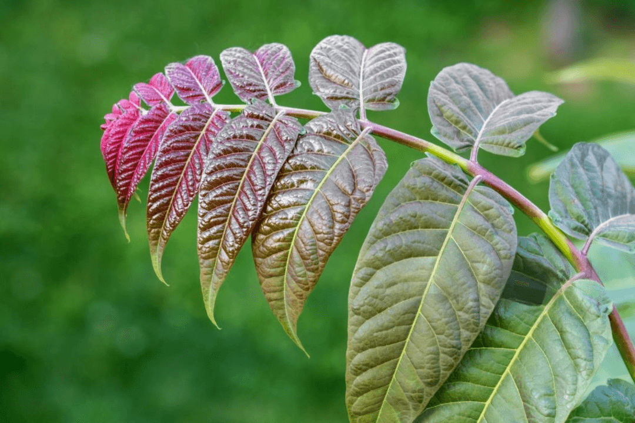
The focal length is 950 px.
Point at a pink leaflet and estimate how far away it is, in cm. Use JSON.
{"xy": [179, 173], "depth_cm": 22.2}
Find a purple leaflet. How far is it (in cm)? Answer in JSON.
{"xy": [312, 209], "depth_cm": 21.0}
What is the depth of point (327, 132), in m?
0.217
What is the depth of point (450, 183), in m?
0.212
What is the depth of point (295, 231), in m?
0.210
